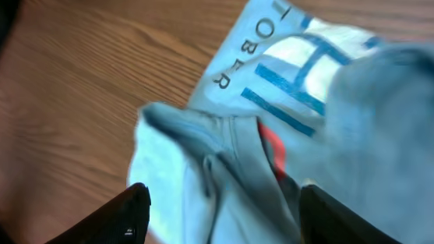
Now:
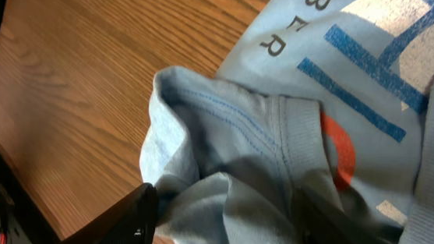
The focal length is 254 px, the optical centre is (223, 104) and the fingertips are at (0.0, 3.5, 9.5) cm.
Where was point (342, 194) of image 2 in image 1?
[280, 179]
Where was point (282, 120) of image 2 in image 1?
[232, 132]
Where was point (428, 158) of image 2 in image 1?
[329, 145]
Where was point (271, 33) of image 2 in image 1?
[220, 72]
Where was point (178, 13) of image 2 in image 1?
[152, 62]
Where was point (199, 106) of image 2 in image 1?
[173, 130]
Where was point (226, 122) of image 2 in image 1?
[194, 139]
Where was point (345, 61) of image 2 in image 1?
[271, 86]
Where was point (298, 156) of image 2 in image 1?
[246, 155]
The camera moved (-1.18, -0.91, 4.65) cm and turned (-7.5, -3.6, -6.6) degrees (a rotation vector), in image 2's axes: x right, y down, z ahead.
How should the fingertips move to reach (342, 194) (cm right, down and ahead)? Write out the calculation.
Match in image 1: (280, 179)
Lens distortion: small
Without the rotation = (280, 179) rotated by (7.5, 3.6, 6.6) degrees = (288, 152)
Shift in x = 288 − 342 = -54 px
Pixels from centre = 288 − 223 = 65 px
Depth = (focal length × move right − pixels from centre × move ahead) / shift = (254 × (-1.18) − 65 × 4.65) / (-54) = (-299.72 − 302.25) / (-54) = -601.97 / (-54) = 11.1 cm
Right of the camera = (x − centre x) × depth / focal length = (342 − 223) × 11.1 / 254 = 5.2 cm
Down from the camera = (y − centre y) × depth / focal length = (194 − 104) × 11.1 / 254 = 3.9 cm
From the fingertips = (right, down, depth) − fingertips = (5.2, 3.9, 11.1) − (0.0, 3.5, 9.5) = (5.2, 0.4, 1.6) cm
Between the fingers? no
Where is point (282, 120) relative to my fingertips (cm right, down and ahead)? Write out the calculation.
Match in image 1: (232, 132)
Lens distortion: small
Without the rotation = (232, 132) rotated by (7.5, 3.6, 6.6) degrees = (247, 101)
Shift in x = 247 − 282 = -35 px
Pixels from centre = 247 − 223 = 24 px
Depth = (focal length × move right − pixels from centre × move ahead) / shift = (254 × (-1.18) − 24 × 4.65) / (-35) = (-299.72 − 111.6) / (-35) = -411.32 / (-35) = 11.8 cm
Right of the camera = (x − centre x) × depth / focal length = (282 − 223) × 11.8 / 254 = 2.7 cm
Down from the camera = (y − centre y) × depth / focal length = (120 − 104) × 11.8 / 254 = 0.7 cm
From the fingertips = (right, down, depth) − fingertips = (2.7, 0.7, 11.8) − (0.0, 3.5, 9.5) = (2.7, -2.8, 2.3) cm
Between the fingers? no
